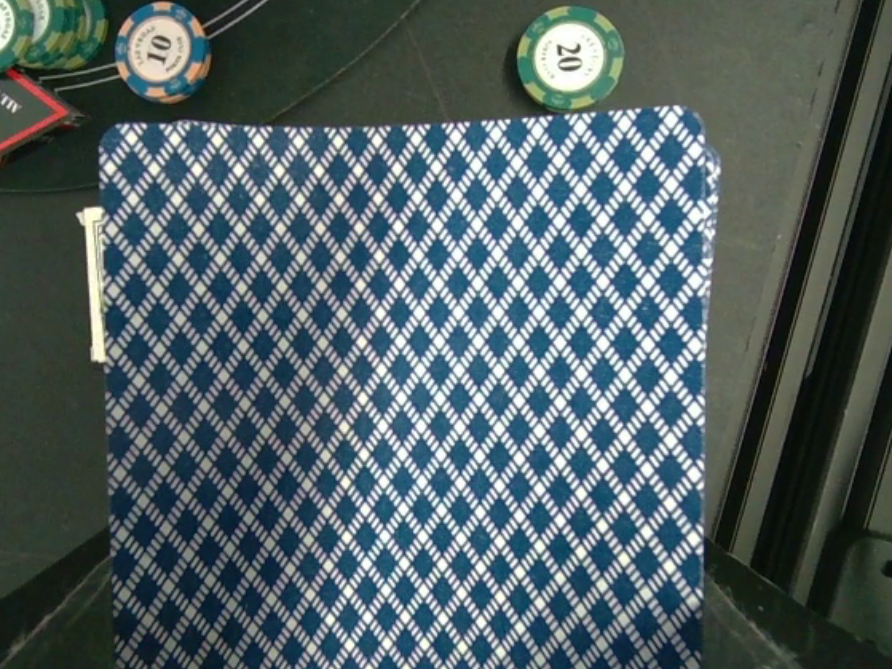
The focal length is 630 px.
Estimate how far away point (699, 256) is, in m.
0.062
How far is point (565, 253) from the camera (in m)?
0.063
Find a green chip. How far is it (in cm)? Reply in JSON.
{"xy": [572, 53], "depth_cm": 24.0}
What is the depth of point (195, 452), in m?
0.066
